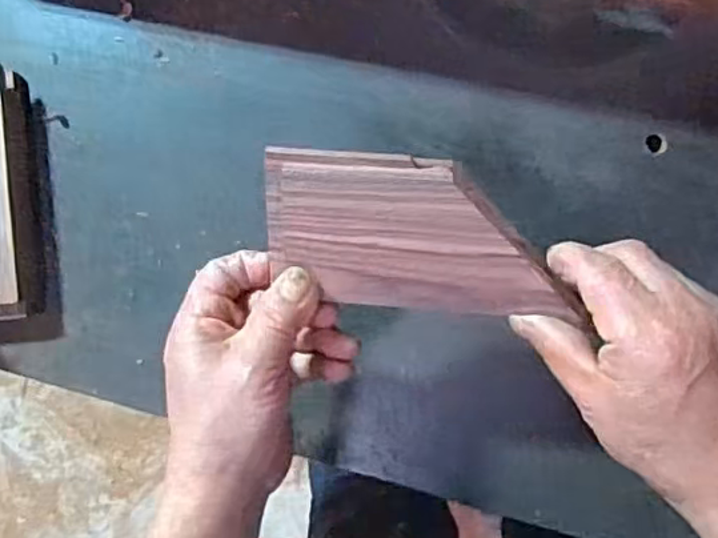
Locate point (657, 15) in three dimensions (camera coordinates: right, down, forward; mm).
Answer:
(172, -146, 440)

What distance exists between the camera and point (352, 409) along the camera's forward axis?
47.8 cm

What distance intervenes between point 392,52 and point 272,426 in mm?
260

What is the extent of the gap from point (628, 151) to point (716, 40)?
0.248 ft

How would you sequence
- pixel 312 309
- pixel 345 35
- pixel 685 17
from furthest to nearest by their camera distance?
pixel 345 35
pixel 685 17
pixel 312 309

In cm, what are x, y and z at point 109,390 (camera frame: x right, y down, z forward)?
(-16.5, 8.1, 50.4)

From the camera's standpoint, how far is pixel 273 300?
37.5 centimetres

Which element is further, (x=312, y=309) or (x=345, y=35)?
(x=345, y=35)

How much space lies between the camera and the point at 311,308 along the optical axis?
382 millimetres

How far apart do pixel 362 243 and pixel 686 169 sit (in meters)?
0.21

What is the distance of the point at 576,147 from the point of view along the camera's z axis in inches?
18.01

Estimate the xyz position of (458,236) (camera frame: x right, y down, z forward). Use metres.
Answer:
(0.047, -0.015, 0.362)

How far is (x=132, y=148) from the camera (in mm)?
504

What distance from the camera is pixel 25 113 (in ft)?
1.68

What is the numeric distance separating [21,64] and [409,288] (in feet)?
1.07

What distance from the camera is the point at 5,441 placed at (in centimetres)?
140.6

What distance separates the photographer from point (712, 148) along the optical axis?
0.45 m

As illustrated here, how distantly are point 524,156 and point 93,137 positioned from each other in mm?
281

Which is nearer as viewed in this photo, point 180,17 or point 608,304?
point 608,304

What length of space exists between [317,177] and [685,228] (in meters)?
0.23

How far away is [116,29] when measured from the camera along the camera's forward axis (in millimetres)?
508

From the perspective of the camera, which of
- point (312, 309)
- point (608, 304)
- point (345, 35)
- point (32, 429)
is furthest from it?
point (32, 429)

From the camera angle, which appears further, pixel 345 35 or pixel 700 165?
pixel 345 35
